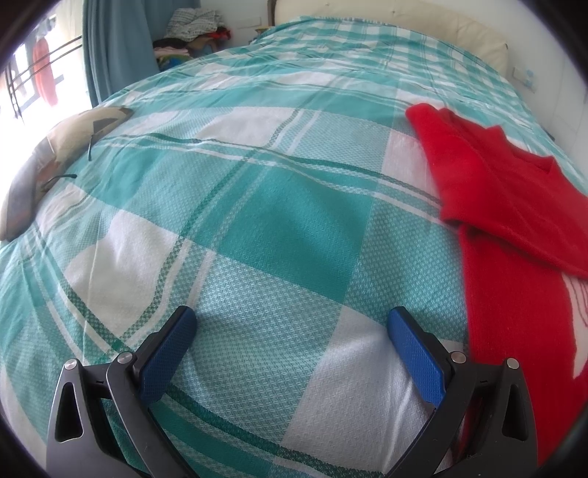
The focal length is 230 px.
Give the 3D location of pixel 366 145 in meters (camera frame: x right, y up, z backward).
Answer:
(0.060, 0.080, -0.164)

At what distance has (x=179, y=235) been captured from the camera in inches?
4.52

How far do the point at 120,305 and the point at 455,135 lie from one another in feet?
0.831

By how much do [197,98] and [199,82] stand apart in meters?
0.139

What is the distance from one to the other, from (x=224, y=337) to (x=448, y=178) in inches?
6.41

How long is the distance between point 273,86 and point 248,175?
0.207 meters

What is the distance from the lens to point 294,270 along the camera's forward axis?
99mm

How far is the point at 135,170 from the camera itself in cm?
16.8

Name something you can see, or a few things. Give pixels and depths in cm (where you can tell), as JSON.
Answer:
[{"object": "checked bedspread", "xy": [257, 206], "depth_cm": 12.4}, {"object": "red sweater", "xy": [515, 228]}]

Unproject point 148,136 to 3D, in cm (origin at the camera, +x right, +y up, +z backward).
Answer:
(-16.6, 12.5, -20.5)

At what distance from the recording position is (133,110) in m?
0.336

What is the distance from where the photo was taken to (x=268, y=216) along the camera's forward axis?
11.9cm

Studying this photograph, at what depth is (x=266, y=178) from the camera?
140 millimetres

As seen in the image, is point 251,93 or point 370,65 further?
point 370,65

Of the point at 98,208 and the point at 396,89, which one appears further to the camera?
the point at 396,89

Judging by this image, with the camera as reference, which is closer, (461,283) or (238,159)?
(461,283)

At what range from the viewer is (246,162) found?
15.2 centimetres

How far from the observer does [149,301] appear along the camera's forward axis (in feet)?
0.304
